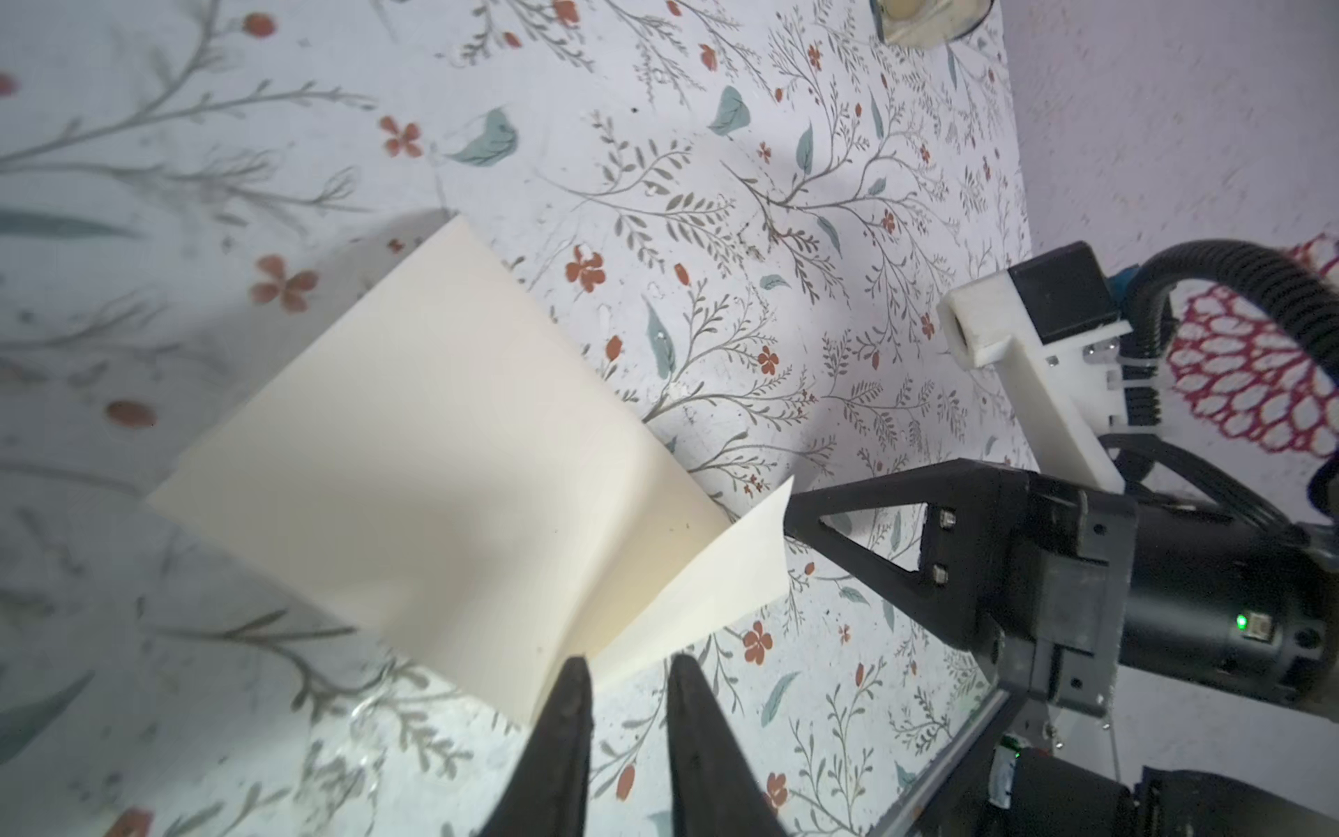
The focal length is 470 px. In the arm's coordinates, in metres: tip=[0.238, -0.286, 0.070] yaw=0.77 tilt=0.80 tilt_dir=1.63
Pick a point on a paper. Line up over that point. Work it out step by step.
Paper: pixel (495, 524)
Spot straight below the gripper: (524, 618)
Offset right in the image ≈ -0.008 m
Offset up in the image ≈ 0.025 m
Image right, in the arm's axes = (cos(yaw), sin(yaw)) = (cos(0.77), sin(0.77)) = (0.718, 0.696)
Image up, in the arm's axes = (-sin(yaw), cos(yaw)) = (-0.696, 0.718)
Move = offset right * image right + offset up * image up = -0.008 * (0.718, 0.696) + 0.025 * (-0.696, 0.718) = (-0.023, 0.012) m
New position = tip + move = (0.238, -0.286) + (-0.023, 0.012) = (0.215, -0.274) m
Distance to move = sqrt((-0.023)^2 + 0.012^2) = 0.026 m
Lined up to begin with (within 0.02 m)? 0.026 >= 0.02, so no
